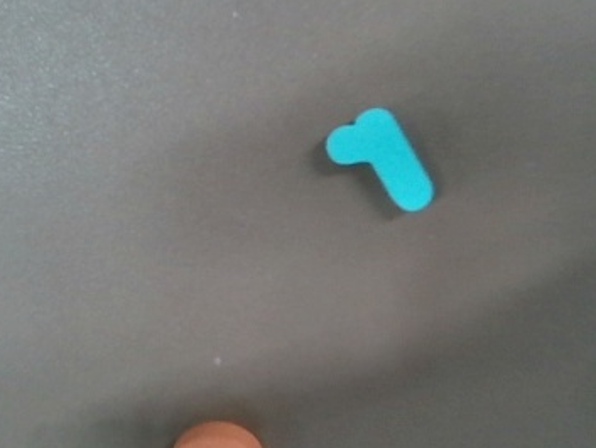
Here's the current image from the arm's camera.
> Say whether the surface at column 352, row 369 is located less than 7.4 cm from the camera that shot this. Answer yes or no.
no
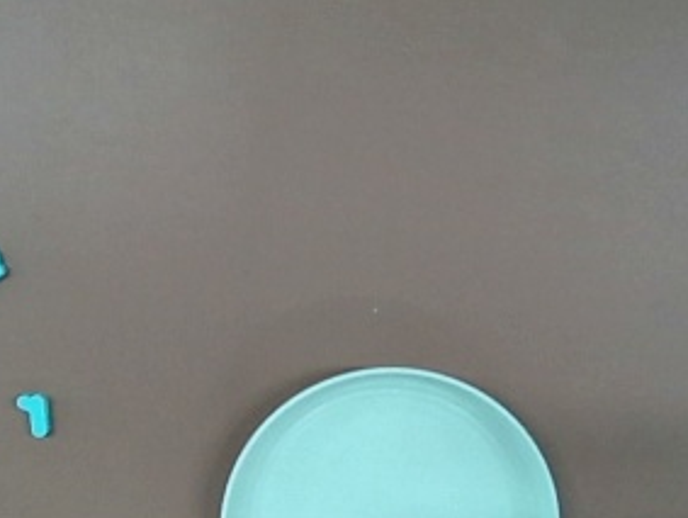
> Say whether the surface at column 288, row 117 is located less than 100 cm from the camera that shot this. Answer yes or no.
yes
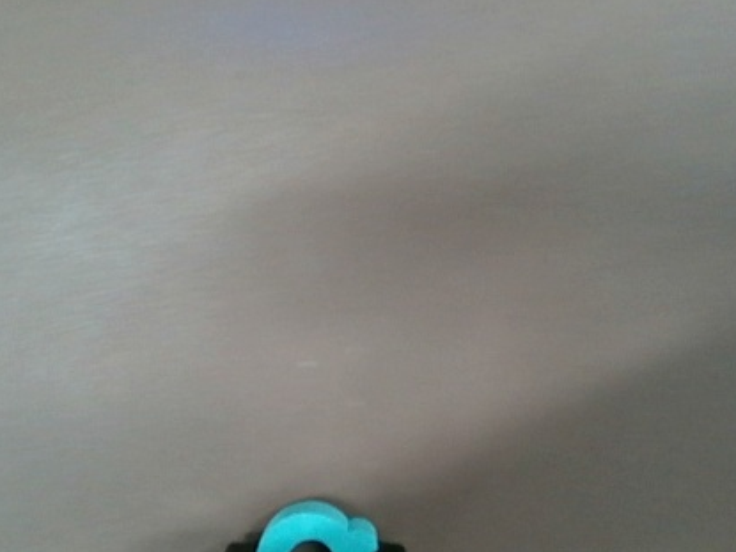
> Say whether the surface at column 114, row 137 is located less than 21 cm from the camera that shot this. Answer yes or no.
yes
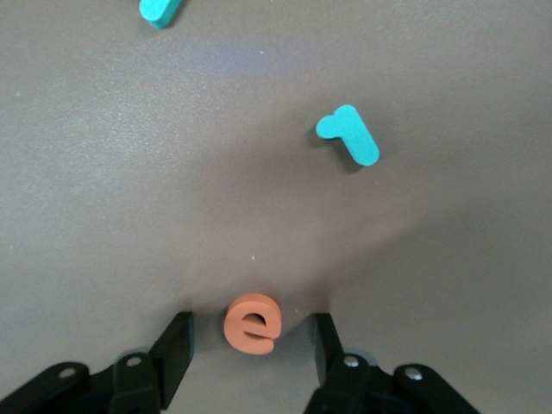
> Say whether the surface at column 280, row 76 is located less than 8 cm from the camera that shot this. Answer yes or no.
no
